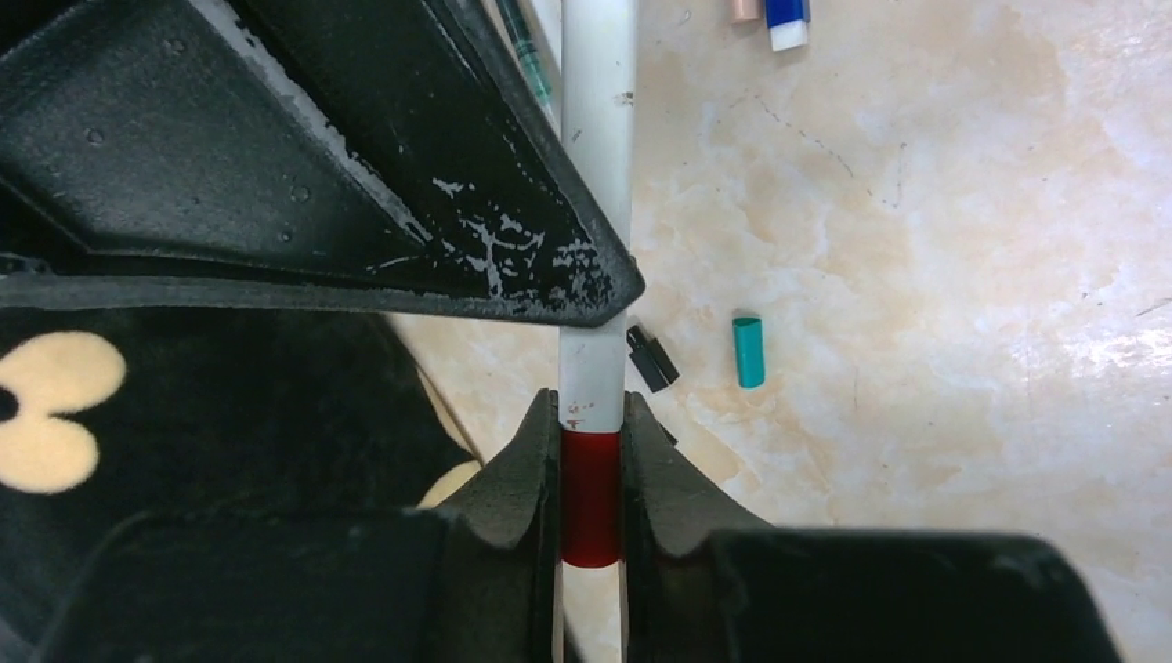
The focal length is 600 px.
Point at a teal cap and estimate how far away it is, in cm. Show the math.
Pixel: (747, 325)
Edge pixels: (746, 317), (753, 387)
Size in pixels = √((753 − 746)² + (387 − 317)²) = 70 px
Physical size ≈ 3.2 cm
Depth = focal length × physical size / size in pixels = 600 × 3.2 / 70 = 27.4 cm
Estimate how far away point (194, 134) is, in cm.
6.9
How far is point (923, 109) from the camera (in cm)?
20.5
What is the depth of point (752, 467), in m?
0.293
